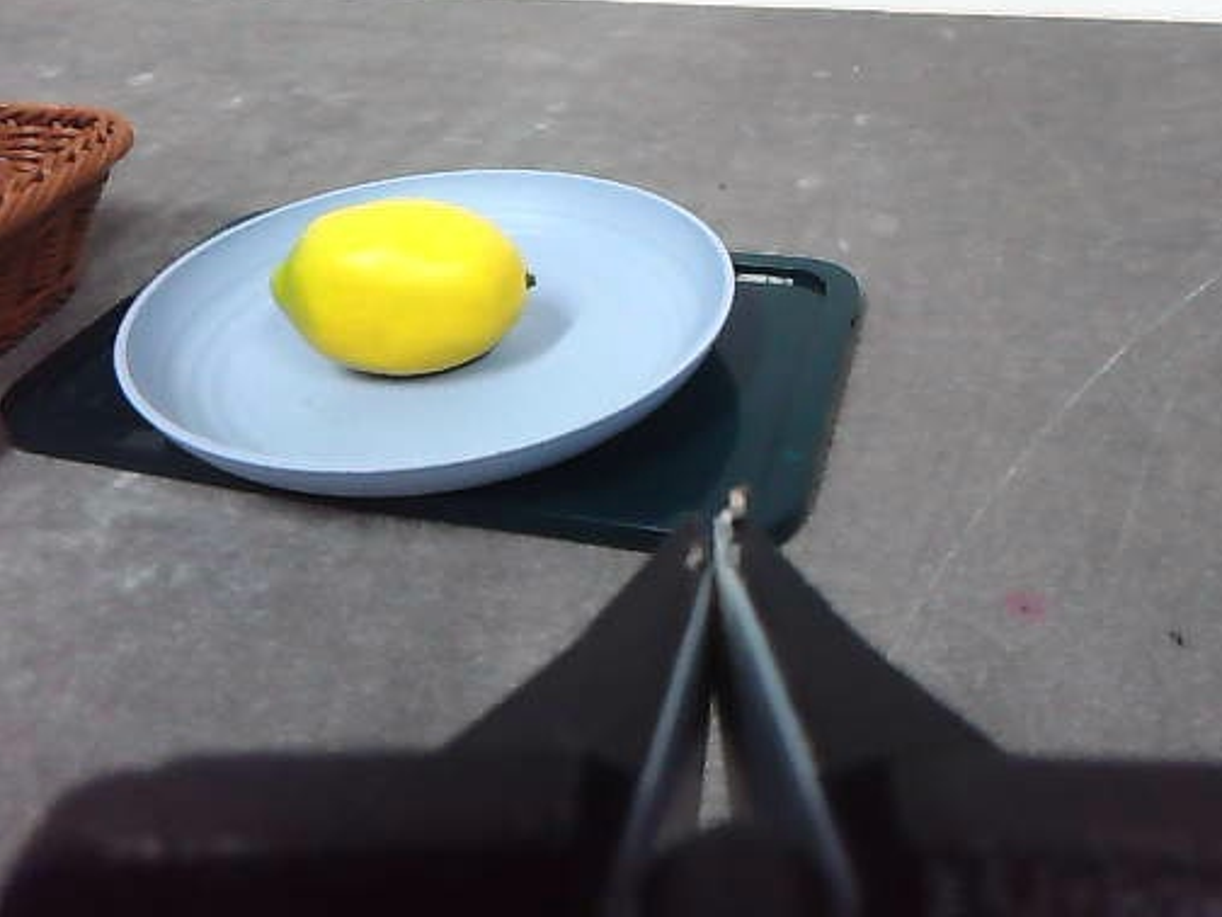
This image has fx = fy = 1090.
Please tell me how long the lemon at column 401, row 282 is. Report lengths in centimeters. Leave out the unit.
Answer:
7.9
I'm curious how wide the lemon at column 401, row 282 is. Report lengths in centimeters. Leave out the unit.
Answer:
5.6
Say how far the lemon at column 401, row 282 is from the plate at column 621, row 362. Report lengths in centimeters. Leave out the unit.
Answer:
7.6
